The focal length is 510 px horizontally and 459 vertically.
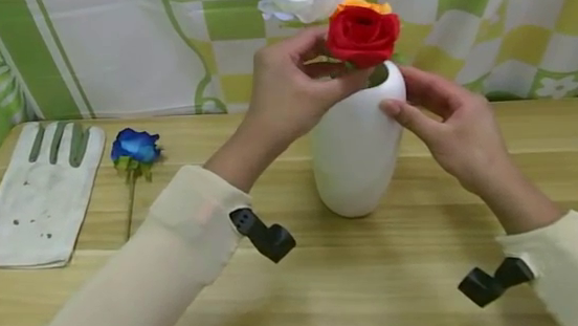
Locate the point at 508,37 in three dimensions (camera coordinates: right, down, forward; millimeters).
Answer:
(289, -184, 684)

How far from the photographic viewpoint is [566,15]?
25.64 inches

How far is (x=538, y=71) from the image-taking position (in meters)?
0.74

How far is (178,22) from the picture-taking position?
2.011ft

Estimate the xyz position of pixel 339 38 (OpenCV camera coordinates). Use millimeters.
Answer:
(39, -102, 375)

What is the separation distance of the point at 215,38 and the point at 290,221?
0.27 m

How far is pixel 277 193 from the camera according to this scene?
67.6 cm

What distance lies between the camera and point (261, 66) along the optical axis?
0.41 m

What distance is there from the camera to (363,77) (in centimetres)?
41.2

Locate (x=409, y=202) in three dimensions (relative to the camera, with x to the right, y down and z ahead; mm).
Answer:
(146, 51, 664)

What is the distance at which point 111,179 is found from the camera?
69.7 centimetres

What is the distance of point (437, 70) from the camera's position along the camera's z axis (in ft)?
2.31

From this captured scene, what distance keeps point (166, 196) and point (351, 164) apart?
0.687 feet

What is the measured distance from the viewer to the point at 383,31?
1.206ft
